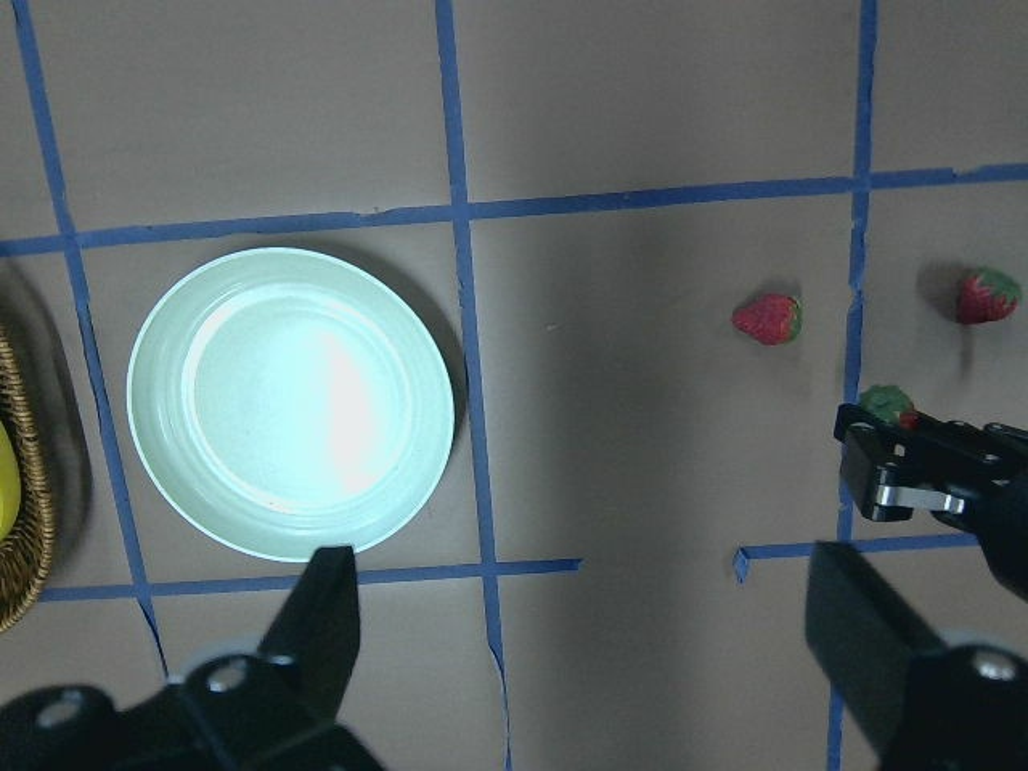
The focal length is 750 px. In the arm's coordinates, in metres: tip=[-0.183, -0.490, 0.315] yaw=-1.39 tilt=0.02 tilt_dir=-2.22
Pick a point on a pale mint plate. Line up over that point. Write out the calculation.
Pale mint plate: at (291, 394)
Spot straight below the gripper: (549, 333)
Gap right in the picture ≈ -0.161 m
Gap up in the picture ≈ -0.036 m
Picture right, in the arm's axes = (cos(yaw), sin(yaw)) = (cos(-1.39), sin(-1.39)) = (0.180, -0.984)
Picture up, in the arm's axes = (-sin(yaw), cos(yaw)) = (0.984, 0.180)
Move = gap right × picture right + gap up × picture up = -0.161 × (0.180, -0.984) + (-0.036) × (0.984, 0.180) = (-0.064, 0.152) m
Target = tip + move = (-0.183, -0.490) + (-0.064, 0.152) = (-0.247, -0.338) m
Length of the move = √((-0.064)² + 0.152²) = 0.165 m
Lined up already (within 0.02 m)? 0.165 ≥ 0.02, so no
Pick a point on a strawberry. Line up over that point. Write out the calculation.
Strawberry: at (773, 320)
Spot straight below the gripper: (549, 333)
Gap right in the picture ≈ 0.129 m
Gap up in the picture ≈ 0.010 m
Picture right, in the arm's axes = (cos(yaw), sin(yaw)) = (cos(-1.39), sin(-1.39)) = (0.180, -0.984)
Picture up, in the arm's axes = (-sin(yaw), cos(yaw)) = (0.984, 0.180)
Move = gap right × picture right + gap up × picture up = 0.129 × (0.180, -0.984) + 0.010 × (0.984, 0.180) = (0.033, -0.125) m
Target = tip + move = (-0.183, -0.490) + (0.033, -0.125) = (-0.150, -0.615) m
Length of the move = √(0.033² + (-0.125)²) = 0.129 m
Lined up already (within 0.02 m)? 0.129 ≥ 0.02, so no
